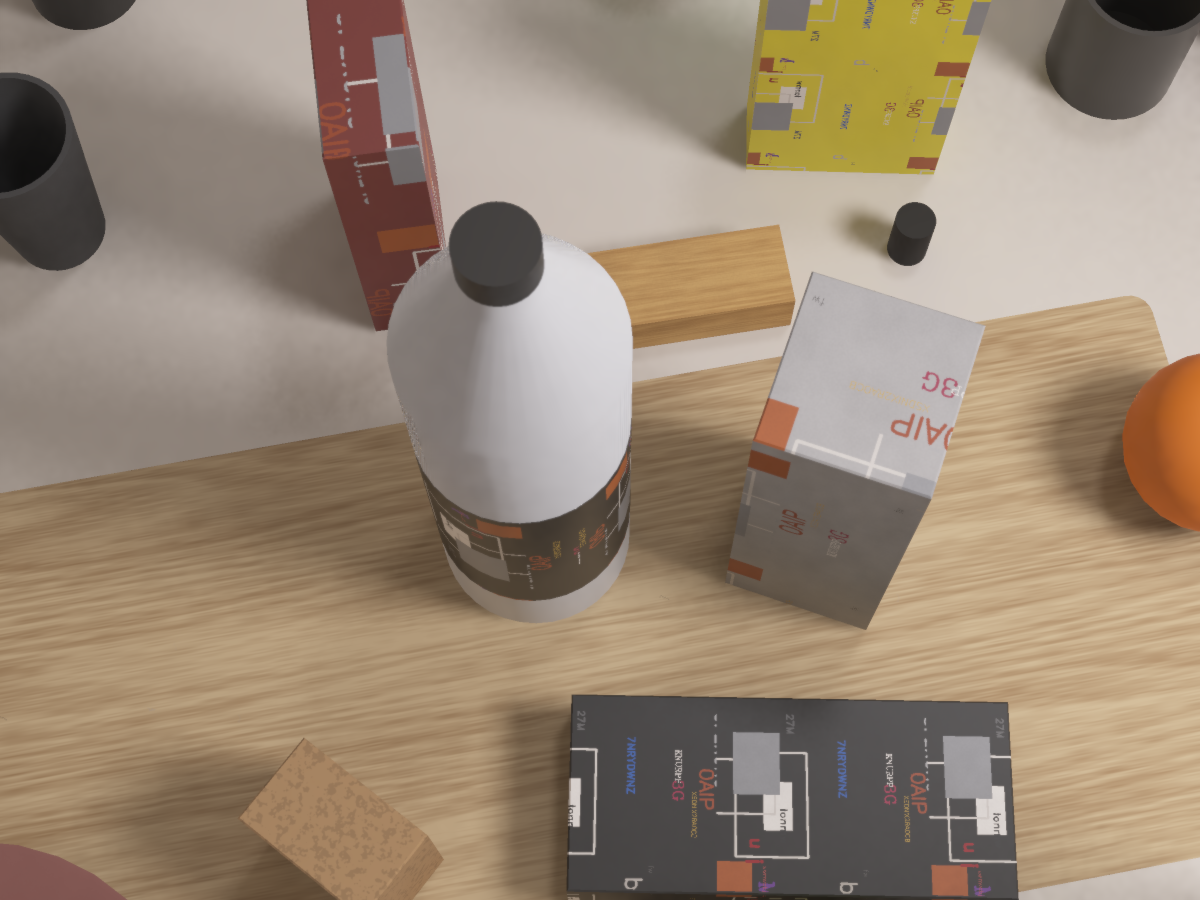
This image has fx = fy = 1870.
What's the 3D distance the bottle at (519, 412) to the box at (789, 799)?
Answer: ~10.2 inches
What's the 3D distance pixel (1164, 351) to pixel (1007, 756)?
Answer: ~9.1 inches
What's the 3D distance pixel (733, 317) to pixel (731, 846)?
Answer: ~10.0 inches
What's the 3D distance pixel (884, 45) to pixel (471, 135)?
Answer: ~9.0 inches
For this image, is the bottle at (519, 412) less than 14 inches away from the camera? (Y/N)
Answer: N
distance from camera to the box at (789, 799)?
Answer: ~31.7 inches
